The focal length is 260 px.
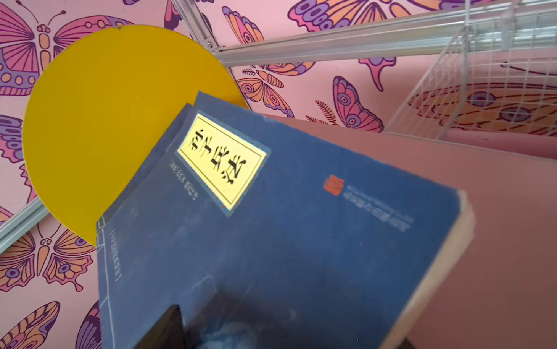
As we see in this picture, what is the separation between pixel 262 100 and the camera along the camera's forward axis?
0.650 m

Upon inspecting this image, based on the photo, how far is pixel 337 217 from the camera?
8.2 cm

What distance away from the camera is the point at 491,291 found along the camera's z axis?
4.05 inches

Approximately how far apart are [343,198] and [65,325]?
754 mm

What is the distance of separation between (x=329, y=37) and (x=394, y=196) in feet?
1.112

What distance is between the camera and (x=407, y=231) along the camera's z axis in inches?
2.64

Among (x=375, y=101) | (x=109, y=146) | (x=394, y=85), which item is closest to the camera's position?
(x=109, y=146)

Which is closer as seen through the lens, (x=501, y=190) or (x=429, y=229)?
(x=429, y=229)

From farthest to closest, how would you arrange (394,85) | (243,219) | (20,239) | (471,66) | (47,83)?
1. (20,239)
2. (394,85)
3. (471,66)
4. (47,83)
5. (243,219)

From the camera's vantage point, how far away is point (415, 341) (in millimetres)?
103

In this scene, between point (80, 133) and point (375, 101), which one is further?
point (375, 101)

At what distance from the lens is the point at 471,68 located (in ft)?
0.961

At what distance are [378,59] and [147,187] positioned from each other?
338mm

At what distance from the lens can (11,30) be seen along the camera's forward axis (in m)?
0.410

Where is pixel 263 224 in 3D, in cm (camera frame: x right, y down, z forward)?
(-0.6, 1.8, 10.0)

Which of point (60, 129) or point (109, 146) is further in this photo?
point (109, 146)

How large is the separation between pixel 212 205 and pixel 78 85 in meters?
0.159

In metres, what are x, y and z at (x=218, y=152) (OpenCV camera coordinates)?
(-0.035, -0.012, 0.147)

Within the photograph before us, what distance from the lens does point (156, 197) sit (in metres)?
0.173

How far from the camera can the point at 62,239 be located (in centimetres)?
51.8

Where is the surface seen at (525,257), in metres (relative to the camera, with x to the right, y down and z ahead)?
(0.097, 0.031, 0.105)

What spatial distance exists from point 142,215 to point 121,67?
120mm

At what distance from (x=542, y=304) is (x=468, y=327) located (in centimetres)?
2.5
